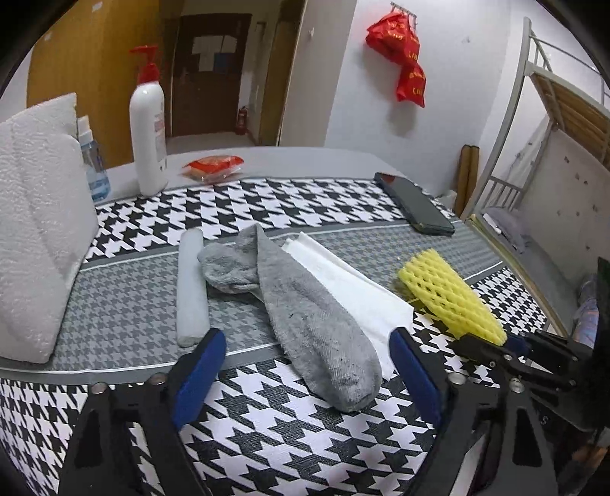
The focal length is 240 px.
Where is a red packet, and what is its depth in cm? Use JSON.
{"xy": [214, 166], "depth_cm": 27.5}
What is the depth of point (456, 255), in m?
0.263
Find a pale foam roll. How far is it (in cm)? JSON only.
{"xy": [191, 286], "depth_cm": 15.3}
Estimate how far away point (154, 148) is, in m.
0.211
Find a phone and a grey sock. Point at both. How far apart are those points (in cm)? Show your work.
Phone: at (414, 208), depth ~ 30.1 cm
Grey sock: at (305, 317), depth ~ 14.3 cm
Difference across the image ~ 19.0 cm
Depth difference = 30.1 - 14.3 = 15.8 cm
Distance = sqrt(difference across the image**2 + depth difference**2) = sqrt(19.0**2 + 15.8**2) = 24.7 cm
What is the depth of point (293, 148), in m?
0.438
